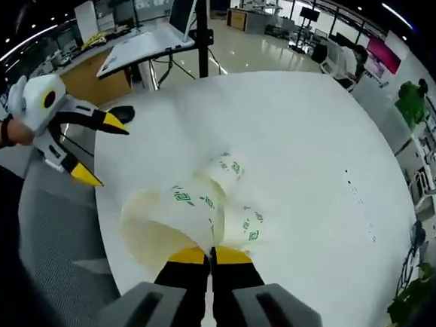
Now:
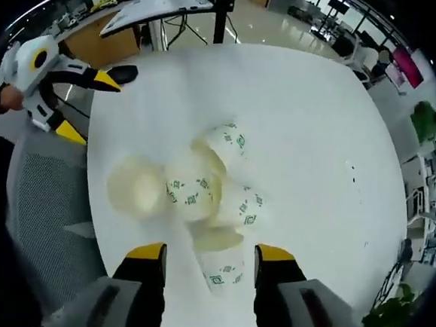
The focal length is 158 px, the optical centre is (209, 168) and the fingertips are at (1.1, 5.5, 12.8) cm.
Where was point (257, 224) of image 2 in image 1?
[261, 238]
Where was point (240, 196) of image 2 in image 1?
[241, 216]
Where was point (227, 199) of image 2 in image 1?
[229, 220]
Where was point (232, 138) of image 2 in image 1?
[227, 165]
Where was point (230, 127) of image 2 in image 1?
[224, 156]
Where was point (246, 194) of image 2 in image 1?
[246, 213]
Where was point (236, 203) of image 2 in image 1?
[238, 222]
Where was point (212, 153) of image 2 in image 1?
[212, 181]
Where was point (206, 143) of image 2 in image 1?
[206, 173]
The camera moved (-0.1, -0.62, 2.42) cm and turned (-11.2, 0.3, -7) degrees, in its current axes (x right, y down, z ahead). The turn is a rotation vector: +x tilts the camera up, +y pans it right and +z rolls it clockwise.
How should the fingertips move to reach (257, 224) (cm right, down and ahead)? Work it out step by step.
Match in image 1: (261, 238)
Lens distortion: too large to triangulate
Depth by eye ≈ 19.9 cm
Right of the camera ≈ 6.6 cm
Down from the camera ≈ 7.6 cm
Offset = (right, down, depth) − fingertips = (6.6, 7.6, 19.9) − (1.1, 5.5, 12.8) = (5.5, 2.1, 7.1) cm
Would closing now pinch that exact spot? no
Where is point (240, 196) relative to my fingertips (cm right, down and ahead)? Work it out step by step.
Match in image 1: (241, 216)
Lens distortion: too large to triangulate
Depth by eye ≈ 19.3 cm
Right of the camera = (x − centre x) × depth / focal length = (240 − 209) × 19.3 / 158 = 3.8 cm
Down from the camera = (y − centre y) × depth / focal length = (196 − 168) × 19.3 / 158 = 3.4 cm
Offset = (right, down, depth) − fingertips = (3.8, 3.4, 19.3) − (1.1, 5.5, 12.8) = (2.7, -2.1, 6.5) cm
Would closing now pinch that exact spot? no
